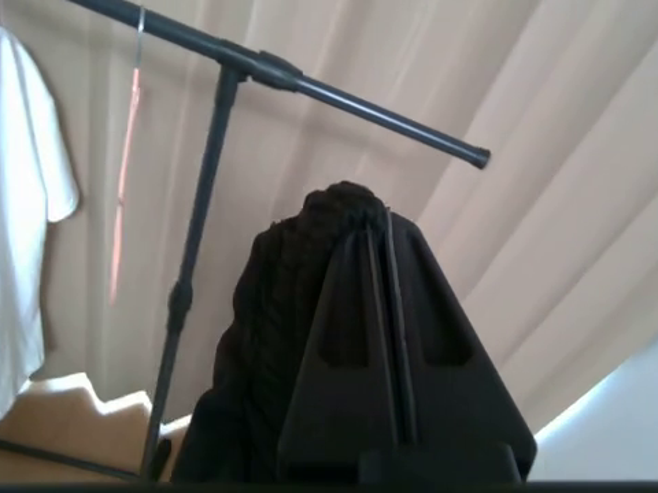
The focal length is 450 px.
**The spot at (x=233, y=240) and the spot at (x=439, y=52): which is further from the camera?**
the spot at (x=233, y=240)

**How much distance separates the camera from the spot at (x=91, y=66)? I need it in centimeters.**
76 cm

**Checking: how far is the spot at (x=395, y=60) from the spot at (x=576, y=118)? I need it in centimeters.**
31 cm

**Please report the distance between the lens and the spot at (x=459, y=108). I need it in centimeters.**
71 cm

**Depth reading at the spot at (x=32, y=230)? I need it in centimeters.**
73 cm

